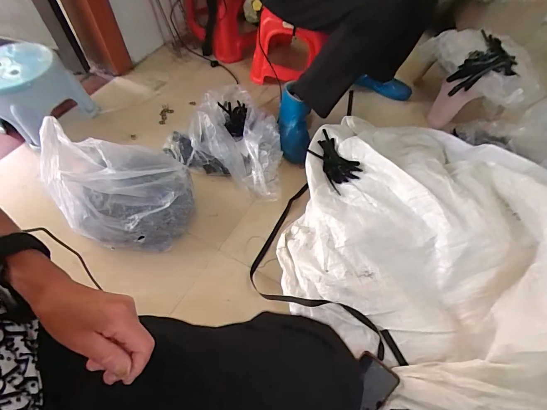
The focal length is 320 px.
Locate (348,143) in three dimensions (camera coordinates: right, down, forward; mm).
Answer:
(194, -160, 825)

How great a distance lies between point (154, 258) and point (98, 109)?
2.174ft

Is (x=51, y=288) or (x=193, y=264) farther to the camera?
(x=193, y=264)

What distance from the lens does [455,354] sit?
56.3cm

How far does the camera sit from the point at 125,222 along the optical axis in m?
0.75

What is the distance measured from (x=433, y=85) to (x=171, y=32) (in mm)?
1057

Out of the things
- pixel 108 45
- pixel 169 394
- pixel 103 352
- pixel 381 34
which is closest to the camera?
pixel 103 352

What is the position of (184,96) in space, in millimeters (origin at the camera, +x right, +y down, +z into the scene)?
(-327, -400, 1172)

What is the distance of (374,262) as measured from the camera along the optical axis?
641mm

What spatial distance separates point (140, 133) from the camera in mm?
1076

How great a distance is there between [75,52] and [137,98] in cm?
28.8

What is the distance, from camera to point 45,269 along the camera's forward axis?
1.000 feet

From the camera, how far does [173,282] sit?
0.78 meters

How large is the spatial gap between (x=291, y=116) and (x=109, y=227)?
0.61m

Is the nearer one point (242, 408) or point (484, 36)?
point (242, 408)

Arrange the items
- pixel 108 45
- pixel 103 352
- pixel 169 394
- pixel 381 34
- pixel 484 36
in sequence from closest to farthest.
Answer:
1. pixel 103 352
2. pixel 169 394
3. pixel 381 34
4. pixel 484 36
5. pixel 108 45

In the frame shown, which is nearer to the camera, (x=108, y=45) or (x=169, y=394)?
(x=169, y=394)

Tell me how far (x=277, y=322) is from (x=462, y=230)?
45.7 cm

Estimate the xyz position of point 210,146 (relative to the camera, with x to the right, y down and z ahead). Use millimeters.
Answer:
(-185, -172, 934)

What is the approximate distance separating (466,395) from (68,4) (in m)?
1.48

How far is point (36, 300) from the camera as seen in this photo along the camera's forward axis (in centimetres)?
28.6

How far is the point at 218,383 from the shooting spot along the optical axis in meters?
0.34

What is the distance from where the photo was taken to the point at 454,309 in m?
0.62
